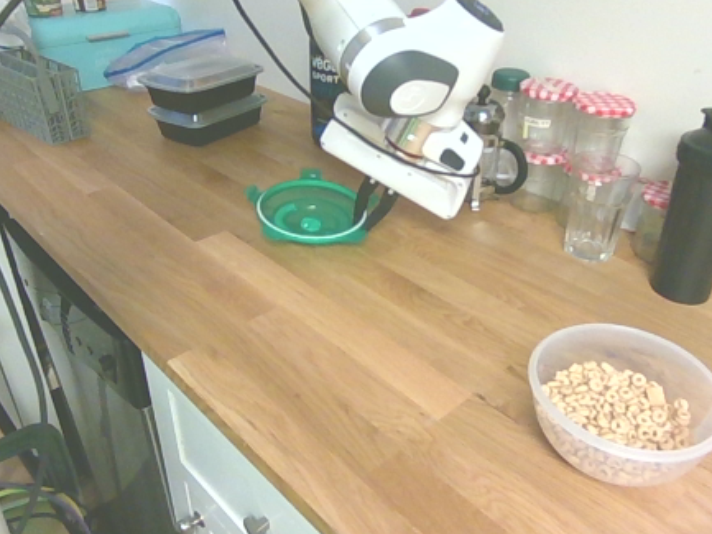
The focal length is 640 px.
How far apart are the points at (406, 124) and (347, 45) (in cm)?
12.6
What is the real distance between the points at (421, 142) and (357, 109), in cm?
9.6
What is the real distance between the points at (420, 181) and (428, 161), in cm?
3.8
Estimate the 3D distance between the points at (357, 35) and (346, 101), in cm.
15.9
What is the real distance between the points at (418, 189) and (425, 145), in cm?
7.9
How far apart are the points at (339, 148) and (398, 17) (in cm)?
21.3
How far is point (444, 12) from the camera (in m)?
0.650
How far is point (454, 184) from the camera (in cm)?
78.2
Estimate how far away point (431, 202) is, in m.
0.812
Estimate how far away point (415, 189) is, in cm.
81.1
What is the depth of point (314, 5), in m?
0.669
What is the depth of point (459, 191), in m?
0.781
